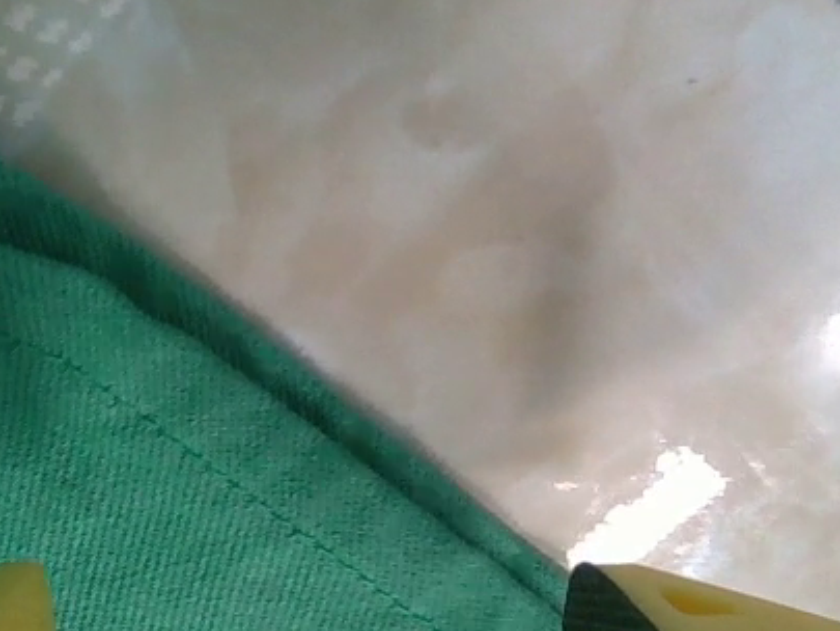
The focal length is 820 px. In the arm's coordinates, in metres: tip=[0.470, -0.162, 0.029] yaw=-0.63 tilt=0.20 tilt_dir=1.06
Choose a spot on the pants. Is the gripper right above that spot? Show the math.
Pants: pixel (61, 488)
Going straight down, the gripper lands at: (316, 518)
Gap right in the image: about -0.034 m
Gap up in the image: about 0.004 m
Image right, in the arm's axes = (cos(yaw), sin(yaw)) = (cos(-0.63), sin(-0.63)) = (0.808, -0.589)
Image up, in the arm's axes = (-sin(yaw), cos(yaw)) = (0.589, 0.808)
Move = gap right * image right + gap up * image up = -0.034 * (0.808, -0.589) + 0.004 * (0.589, 0.808) = (-0.025, 0.023) m
Target = tip + move = (0.470, -0.162) + (-0.025, 0.023) = (0.445, -0.139) m
Distance to move = sqrt((-0.025)^2 + 0.023^2) = 0.034 m
Lined up (within 0.02 m)? 0.034 >= 0.02, so no
